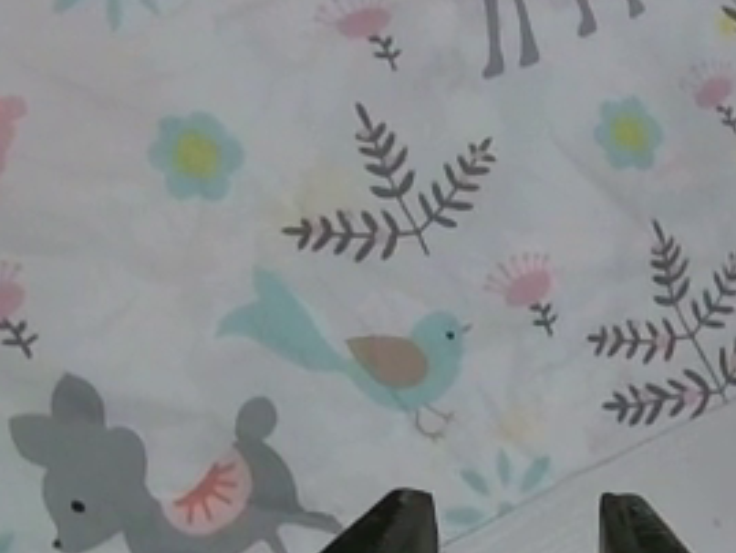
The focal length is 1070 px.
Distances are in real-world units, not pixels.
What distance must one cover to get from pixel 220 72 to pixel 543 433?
0.152 meters

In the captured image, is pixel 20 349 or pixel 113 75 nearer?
pixel 20 349

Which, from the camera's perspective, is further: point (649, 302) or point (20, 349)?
point (649, 302)

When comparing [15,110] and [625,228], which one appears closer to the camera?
[15,110]

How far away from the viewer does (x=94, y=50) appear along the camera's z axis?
33.8cm

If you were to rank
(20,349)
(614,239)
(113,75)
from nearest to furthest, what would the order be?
(20,349), (113,75), (614,239)

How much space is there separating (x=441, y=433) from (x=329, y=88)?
115mm

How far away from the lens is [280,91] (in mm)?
350

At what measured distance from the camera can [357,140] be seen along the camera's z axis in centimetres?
35.3

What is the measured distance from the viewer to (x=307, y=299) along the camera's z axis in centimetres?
33.9

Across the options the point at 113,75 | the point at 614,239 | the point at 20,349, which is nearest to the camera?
the point at 20,349

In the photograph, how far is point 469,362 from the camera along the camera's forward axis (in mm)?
349

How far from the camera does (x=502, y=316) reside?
35.5cm

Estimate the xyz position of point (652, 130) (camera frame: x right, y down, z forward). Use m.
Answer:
(0.103, -0.053, 0.383)

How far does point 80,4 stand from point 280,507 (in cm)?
15.8

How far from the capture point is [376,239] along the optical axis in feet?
1.143

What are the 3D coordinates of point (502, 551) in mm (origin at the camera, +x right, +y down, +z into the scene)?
(43, 89, 339)

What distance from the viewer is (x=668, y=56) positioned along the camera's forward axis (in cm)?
39.2

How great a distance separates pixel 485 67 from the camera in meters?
0.371

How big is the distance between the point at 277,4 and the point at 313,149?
47 mm

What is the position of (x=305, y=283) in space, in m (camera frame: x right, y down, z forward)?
(-0.018, 0.003, 0.340)

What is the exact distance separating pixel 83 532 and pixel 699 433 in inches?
8.04

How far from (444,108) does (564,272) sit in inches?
2.66
